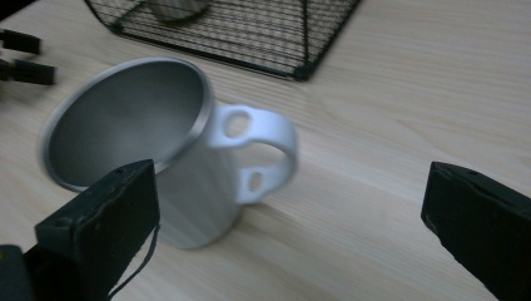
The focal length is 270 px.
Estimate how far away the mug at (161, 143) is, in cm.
15.7
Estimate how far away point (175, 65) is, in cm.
15.4
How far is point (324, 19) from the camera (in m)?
0.334
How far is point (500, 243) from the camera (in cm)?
6.2
